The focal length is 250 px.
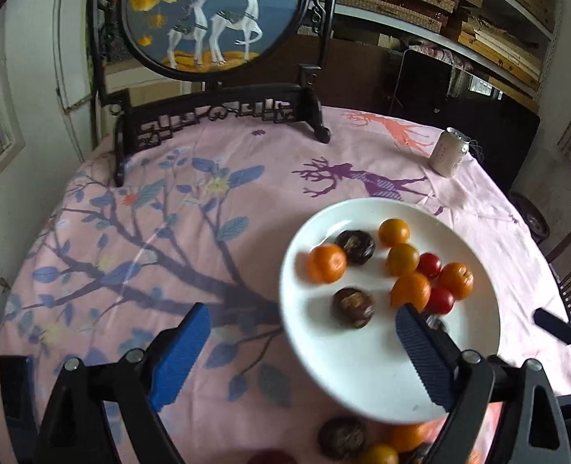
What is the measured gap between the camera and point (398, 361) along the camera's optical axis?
0.641ft

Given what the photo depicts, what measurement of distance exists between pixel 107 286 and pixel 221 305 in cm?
14.0

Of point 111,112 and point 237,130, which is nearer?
point 111,112

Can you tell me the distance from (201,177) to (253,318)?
222 millimetres

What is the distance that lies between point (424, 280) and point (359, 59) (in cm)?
104.8

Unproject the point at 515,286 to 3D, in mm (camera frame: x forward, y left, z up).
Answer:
(255, -349, -83)

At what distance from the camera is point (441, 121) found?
76.28 inches

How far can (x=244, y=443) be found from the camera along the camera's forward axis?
147 mm

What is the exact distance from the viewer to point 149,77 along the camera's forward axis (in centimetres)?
89.3

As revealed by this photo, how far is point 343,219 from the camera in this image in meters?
0.279

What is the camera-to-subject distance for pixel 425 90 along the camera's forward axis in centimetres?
86.5

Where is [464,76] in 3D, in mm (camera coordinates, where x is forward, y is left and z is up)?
(1697, -1771, 1599)

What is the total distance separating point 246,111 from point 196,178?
17.6cm

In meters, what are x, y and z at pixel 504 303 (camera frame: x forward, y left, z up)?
(0.238, -0.300, -0.099)

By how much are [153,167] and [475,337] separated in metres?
0.504

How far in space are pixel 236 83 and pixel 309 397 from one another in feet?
3.810

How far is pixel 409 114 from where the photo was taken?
0.964 m

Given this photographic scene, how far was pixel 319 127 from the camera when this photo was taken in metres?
0.446

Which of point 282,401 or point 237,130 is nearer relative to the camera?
point 282,401

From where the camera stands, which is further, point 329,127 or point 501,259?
point 329,127

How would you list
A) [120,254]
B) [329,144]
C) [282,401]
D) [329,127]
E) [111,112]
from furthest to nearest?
1. [329,127]
2. [329,144]
3. [111,112]
4. [120,254]
5. [282,401]

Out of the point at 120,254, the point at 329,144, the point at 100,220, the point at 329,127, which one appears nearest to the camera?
the point at 120,254

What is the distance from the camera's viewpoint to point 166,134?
393 millimetres
